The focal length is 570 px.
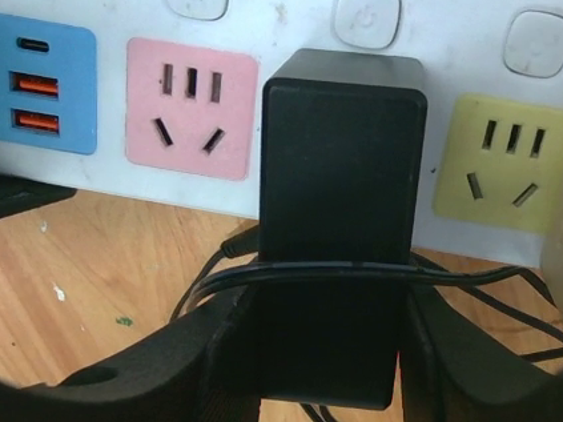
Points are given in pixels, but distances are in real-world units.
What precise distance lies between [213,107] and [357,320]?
0.067 metres

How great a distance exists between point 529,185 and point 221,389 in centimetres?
9.1

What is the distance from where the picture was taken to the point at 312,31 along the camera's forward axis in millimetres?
138

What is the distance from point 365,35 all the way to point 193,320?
3.03 inches

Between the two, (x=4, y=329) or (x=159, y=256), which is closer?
(x=159, y=256)

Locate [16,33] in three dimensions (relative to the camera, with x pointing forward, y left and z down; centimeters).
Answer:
(15.3, 6.6, -4.5)

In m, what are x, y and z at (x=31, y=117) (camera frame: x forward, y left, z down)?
(0.161, 0.066, -0.025)

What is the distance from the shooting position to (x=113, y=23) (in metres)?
0.147

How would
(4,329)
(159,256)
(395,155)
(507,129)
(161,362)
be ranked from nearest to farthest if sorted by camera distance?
(161,362) < (395,155) < (507,129) < (159,256) < (4,329)

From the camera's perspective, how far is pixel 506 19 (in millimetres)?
127

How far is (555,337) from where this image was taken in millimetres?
179

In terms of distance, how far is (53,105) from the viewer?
0.519 feet

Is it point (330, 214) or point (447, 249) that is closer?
point (330, 214)

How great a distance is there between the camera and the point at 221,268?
20.3 centimetres

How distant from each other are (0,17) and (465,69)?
11.7 cm

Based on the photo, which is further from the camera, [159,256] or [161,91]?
[159,256]

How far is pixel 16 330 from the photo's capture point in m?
0.231

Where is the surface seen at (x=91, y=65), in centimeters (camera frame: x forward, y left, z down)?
(15.2, 4.8, -3.7)

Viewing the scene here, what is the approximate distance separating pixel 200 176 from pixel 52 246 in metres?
0.083

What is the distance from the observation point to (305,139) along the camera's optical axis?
10.8cm

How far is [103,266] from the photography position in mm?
213

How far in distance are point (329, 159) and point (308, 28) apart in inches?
1.77

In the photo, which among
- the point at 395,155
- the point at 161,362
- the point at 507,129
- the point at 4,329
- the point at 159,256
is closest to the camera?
the point at 161,362
